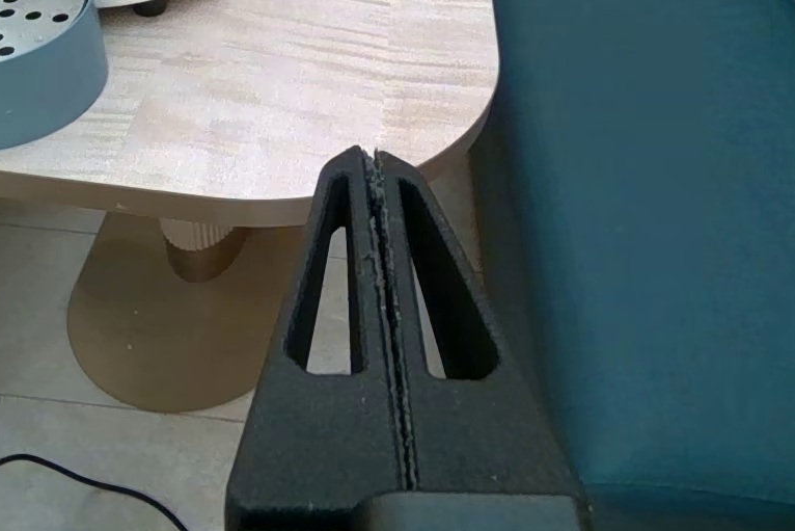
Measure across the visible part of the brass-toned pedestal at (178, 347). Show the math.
Real span: about 26.9 cm
Endpoints: (174, 412), (186, 250)
Span in pixels = sqrt((186 - 174)^2 + (412 - 250)^2) = 162 px
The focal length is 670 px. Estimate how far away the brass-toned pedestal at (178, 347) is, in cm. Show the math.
Distance from the camera = focal length * real span / span in pixels = 670 * 26.9 / 162 = 111.3 cm
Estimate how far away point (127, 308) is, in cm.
113.9
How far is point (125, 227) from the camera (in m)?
1.254
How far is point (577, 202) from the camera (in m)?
0.750
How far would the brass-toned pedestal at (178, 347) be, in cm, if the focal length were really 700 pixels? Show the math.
Distance from the camera = focal length * real span / span in pixels = 700 * 26.9 / 162 = 116.2 cm
